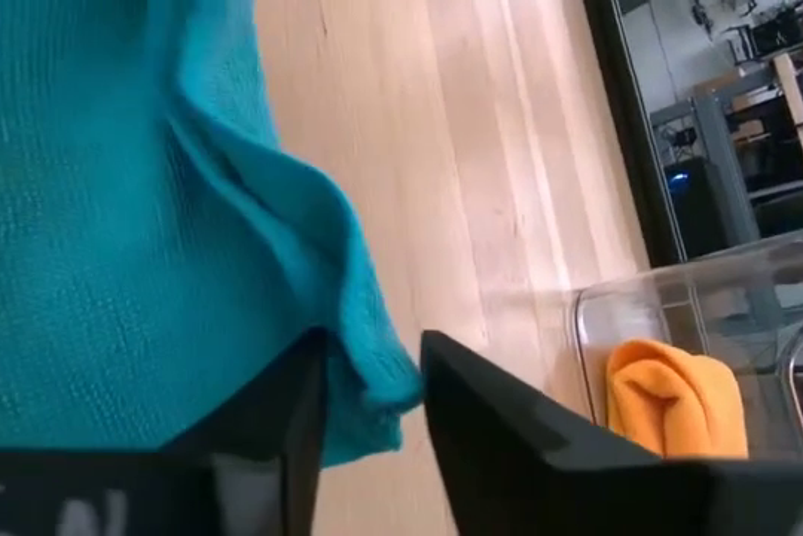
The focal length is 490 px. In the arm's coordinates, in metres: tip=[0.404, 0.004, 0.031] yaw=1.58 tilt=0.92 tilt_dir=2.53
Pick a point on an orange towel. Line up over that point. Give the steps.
Orange towel: pixel (674, 399)
Where the gripper would land: (378, 350)
Offset right in the image ≈ 0.228 m
Offset up in the image ≈ 0.001 m
Image right, in the arm's axes = (cos(yaw), sin(yaw)) = (cos(1.58), sin(1.58)) = (-0.009, 1.000)
Image up, in the arm's axes = (-sin(yaw), cos(yaw)) = (-1.000, -0.009)
Move = offset right * image right + offset up * image up = 0.228 * (-0.009, 1.000) + 0.001 * (-1.000, -0.009) = (-0.003, 0.228) m
New position = tip + move = (0.404, 0.004) + (-0.003, 0.228) = (0.401, 0.232) m
Distance to move = sqrt((-0.003)^2 + 0.228^2) = 0.228 m
Lined up before moving (within 0.02 m)? 0.228 >= 0.02, so no
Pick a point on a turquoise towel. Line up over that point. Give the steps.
Turquoise towel: pixel (106, 250)
Where the gripper would land: (378, 350)
Offset right in the image ≈ -0.054 m
Offset up in the image ≈ 0.020 m
Image right, in the arm's axes = (cos(yaw), sin(yaw)) = (cos(1.58), sin(1.58)) = (-0.009, 1.000)
Image up, in the arm's axes = (-sin(yaw), cos(yaw)) = (-1.000, -0.009)
Move = offset right * image right + offset up * image up = -0.054 * (-0.009, 1.000) + 0.020 * (-1.000, -0.009) = (-0.020, -0.054) m
New position = tip + move = (0.404, 0.004) + (-0.020, -0.054) = (0.384, -0.050) m
Distance to move = sqrt((-0.020)^2 + (-0.054)^2) = 0.058 m
Lined up before moving (within 0.02 m)? 0.058 >= 0.02, so no
